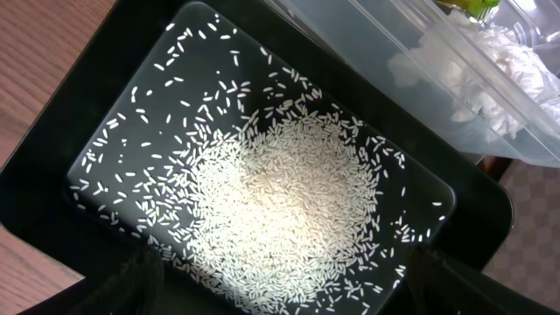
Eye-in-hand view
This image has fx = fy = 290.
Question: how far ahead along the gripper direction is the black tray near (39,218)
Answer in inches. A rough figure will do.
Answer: 3

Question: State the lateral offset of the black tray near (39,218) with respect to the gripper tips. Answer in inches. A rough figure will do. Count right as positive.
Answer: -6

